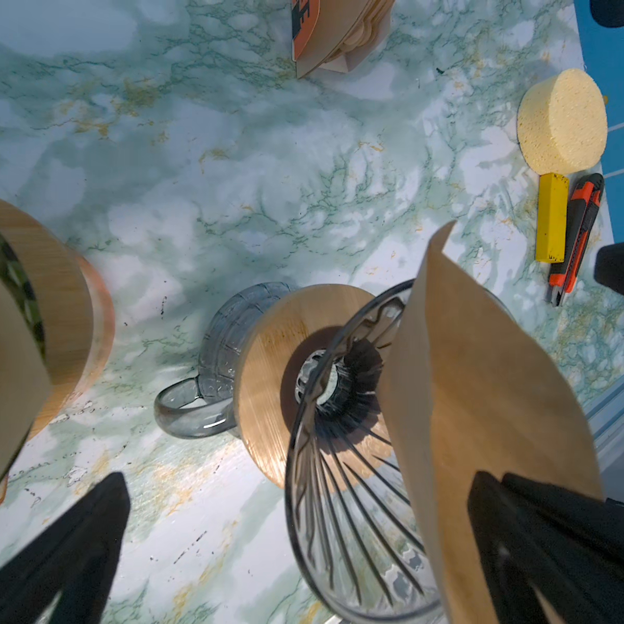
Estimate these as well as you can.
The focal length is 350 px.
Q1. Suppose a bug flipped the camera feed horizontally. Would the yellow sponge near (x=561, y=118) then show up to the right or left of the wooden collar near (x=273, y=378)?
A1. left

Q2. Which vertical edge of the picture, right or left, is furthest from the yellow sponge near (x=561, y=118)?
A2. left

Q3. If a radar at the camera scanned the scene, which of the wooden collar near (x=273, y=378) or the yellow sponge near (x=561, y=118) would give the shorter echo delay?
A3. the wooden collar

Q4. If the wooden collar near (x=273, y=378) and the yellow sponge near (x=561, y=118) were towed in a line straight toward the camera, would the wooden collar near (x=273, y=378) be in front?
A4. yes

